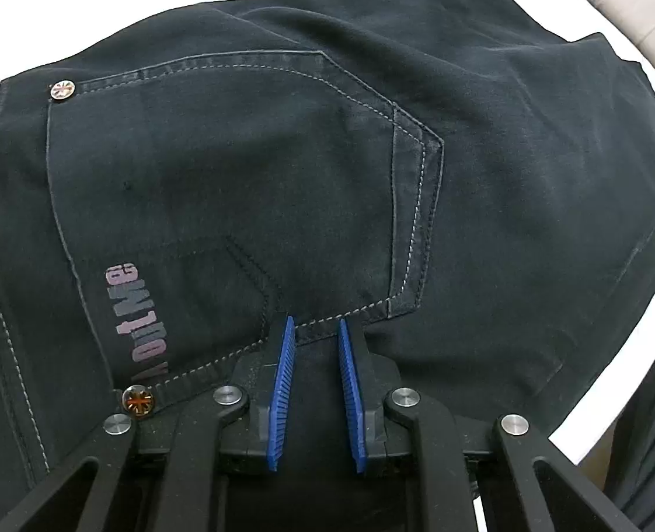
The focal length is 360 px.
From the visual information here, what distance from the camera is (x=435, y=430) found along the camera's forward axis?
0.237 feet

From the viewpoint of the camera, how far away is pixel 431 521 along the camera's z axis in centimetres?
4.8

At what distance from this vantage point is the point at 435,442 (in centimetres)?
6.9

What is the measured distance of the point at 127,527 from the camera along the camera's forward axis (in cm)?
4.9

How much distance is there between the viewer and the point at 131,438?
0.216 ft

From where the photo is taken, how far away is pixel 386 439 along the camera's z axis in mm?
74

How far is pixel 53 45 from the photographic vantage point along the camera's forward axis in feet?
0.500

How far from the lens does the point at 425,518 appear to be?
0.049 meters

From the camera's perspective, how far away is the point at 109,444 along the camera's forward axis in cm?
6.3
